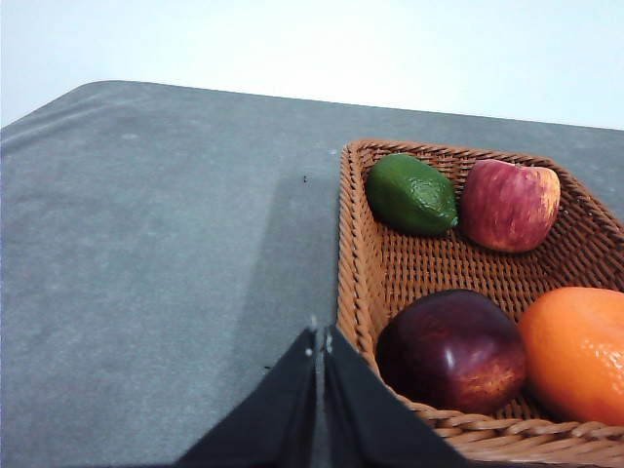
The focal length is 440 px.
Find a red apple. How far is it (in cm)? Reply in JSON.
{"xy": [510, 200], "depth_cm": 32.3}
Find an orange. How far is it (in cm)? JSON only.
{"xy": [572, 327], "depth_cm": 21.3}
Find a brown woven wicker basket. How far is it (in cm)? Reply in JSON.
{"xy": [388, 268], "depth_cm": 33.3}
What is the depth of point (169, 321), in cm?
28.2
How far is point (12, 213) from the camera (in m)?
0.367
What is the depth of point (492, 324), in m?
0.206
